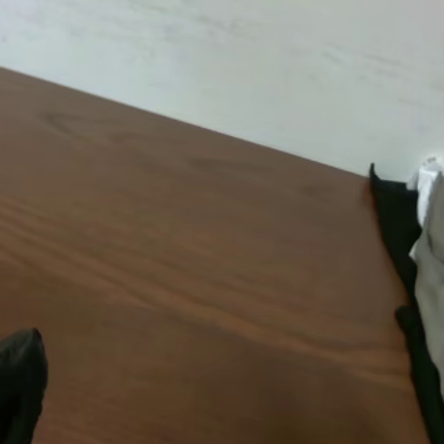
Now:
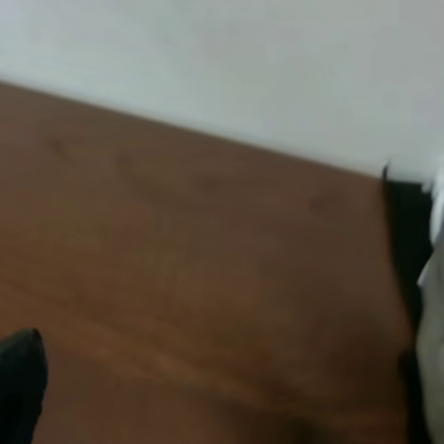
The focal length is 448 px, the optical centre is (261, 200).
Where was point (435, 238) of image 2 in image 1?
[422, 221]
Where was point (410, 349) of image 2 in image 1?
[407, 303]
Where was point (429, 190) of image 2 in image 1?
[414, 185]
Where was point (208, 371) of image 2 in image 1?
[207, 306]
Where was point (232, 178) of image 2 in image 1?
[227, 161]
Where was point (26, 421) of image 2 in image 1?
on the gripper
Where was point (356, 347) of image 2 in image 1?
[354, 300]
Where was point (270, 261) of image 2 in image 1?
[265, 227]
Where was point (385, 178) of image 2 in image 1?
[372, 175]
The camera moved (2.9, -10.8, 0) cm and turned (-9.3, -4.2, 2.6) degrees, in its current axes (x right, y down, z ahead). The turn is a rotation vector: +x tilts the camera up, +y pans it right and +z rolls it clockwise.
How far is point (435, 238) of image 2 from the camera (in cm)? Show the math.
Match in image 1: (422, 221)
Lens distortion: small
With the camera's turn undone = (422, 221) rotated by (9.3, 4.2, -2.6) degrees = (461, 139)
Shift in y = 139 - 238 = -99 px
Pixels from centre = 139 - 200 = -61 px
Depth = (focal length · move down - pixels from centre · move ahead) / shift = (448 · (-10.8) - (-61) · 0) / (-99) = (-4838.4 - 0) / (-99) = -4838.4 / (-99) = 48.9 cm
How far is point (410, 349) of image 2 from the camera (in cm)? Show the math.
Match in image 1: (407, 303)
Lens distortion: small
With the camera's turn undone = (407, 303) rotated by (9.3, 4.2, -2.6) degrees = (443, 223)
Shift in y = 223 - 349 = -126 px
Pixels from centre = 223 - 200 = 23 px
Depth = (focal length · move down - pixels from centre · move ahead) / shift = (448 · (-10.8) - 23 · 0) / (-126) = (-4838.4 - 0) / (-126) = -4838.4 / (-126) = 38.4 cm
